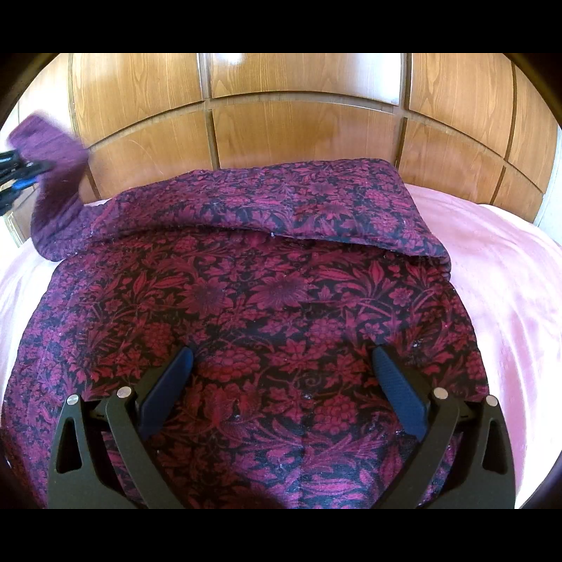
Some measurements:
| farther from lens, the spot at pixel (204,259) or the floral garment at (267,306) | The spot at pixel (204,259). |
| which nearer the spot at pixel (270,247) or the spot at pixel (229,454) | The spot at pixel (229,454). |
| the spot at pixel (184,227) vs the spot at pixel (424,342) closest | The spot at pixel (424,342). |
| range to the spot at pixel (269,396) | 0.093 m. |
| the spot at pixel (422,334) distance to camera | 0.107 m. |
